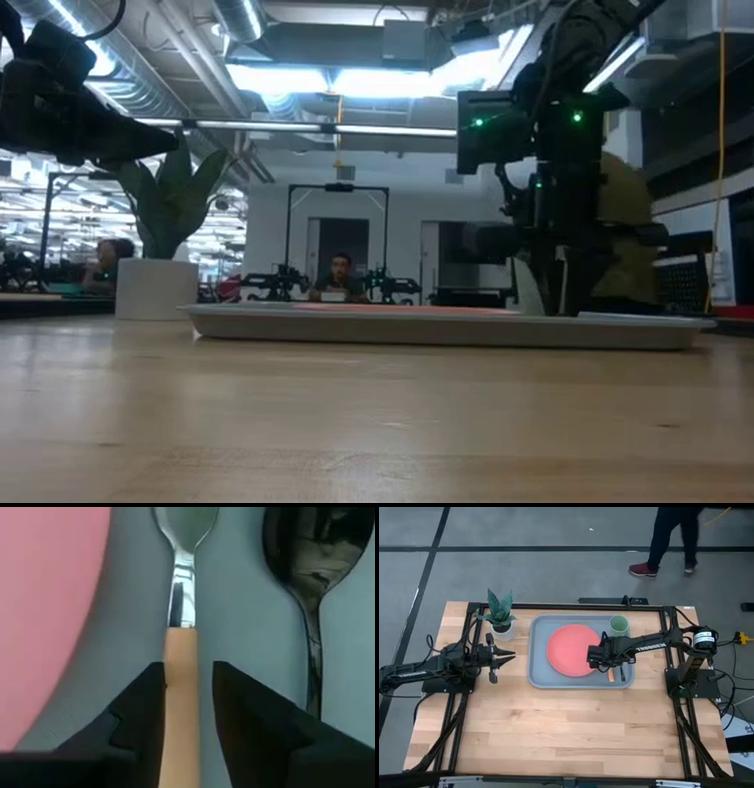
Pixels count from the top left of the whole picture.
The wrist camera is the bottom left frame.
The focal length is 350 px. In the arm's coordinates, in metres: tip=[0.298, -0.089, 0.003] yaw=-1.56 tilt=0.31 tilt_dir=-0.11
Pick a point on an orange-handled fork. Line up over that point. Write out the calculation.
Orange-handled fork: pixel (183, 582)
Going straight down, the gripper lands at: (192, 670)
Error right in the image ≈ -0.003 m
Error up in the image ≈ 0.029 m
Image right, in the arm's axes = (cos(yaw), sin(yaw)) = (cos(-1.56), sin(-1.56)) = (0.011, -1.000)
Image up, in the arm's axes = (-sin(yaw), cos(yaw)) = (1.000, 0.011)
Move = error right × image right + error up × image up = -0.003 × (0.011, -1.000) + 0.029 × (1.000, 0.011) = (0.029, 0.003) m
New position = tip + move = (0.298, -0.089) + (0.029, 0.003) = (0.327, -0.086) m
Length of the move = √(0.029² + 0.003²) = 0.029 m
Lined up before moving (within 0.02 m)? 0.029 ≥ 0.02, so no
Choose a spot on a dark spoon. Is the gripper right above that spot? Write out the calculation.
Dark spoon: pixel (320, 518)
Going straight down, the gripper lands at: (192, 670)
Error right in the image ≈ 0.044 m
Error up in the image ≈ 0.051 m
Image right, in the arm's axes = (cos(yaw), sin(yaw)) = (cos(-1.56), sin(-1.56)) = (0.011, -1.000)
Image up, in the arm's axes = (-sin(yaw), cos(yaw)) = (1.000, 0.011)
Move = error right × image right + error up × image up = 0.044 × (0.011, -1.000) + 0.051 × (1.000, 0.011) = (0.051, -0.043) m
New position = tip + move = (0.298, -0.089) + (0.051, -0.043) = (0.349, -0.132) m
Length of the move = √(0.051² + (-0.043)²) = 0.067 m
Lined up (within 0.02 m)? 0.067 ≥ 0.02, so no
